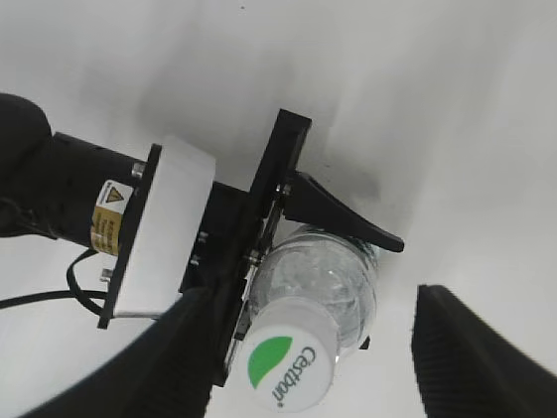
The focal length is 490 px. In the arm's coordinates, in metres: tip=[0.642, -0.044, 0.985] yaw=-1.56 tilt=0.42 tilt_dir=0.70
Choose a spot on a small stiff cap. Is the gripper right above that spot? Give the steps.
Small stiff cap: pixel (285, 371)
Going straight down, the gripper lands at: (382, 240)
Error right in the image ≈ -0.014 m
Error up in the image ≈ -0.022 m
Image right, in the arm's axes = (cos(yaw), sin(yaw)) = (cos(-1.56), sin(-1.56)) = (0.011, -1.000)
Image up, in the arm's axes = (-sin(yaw), cos(yaw)) = (1.000, 0.011)
Move = error right * image right + error up * image up = -0.014 * (0.011, -1.000) + (-0.022) * (1.000, 0.011) = (-0.022, 0.014) m
New position = tip + move = (0.642, -0.044) + (-0.022, 0.014) = (0.620, -0.030) m
Distance to move = sqrt((-0.022)^2 + 0.014^2) = 0.026 m
Lined up (within 0.02 m)? 0.026 >= 0.02, so no
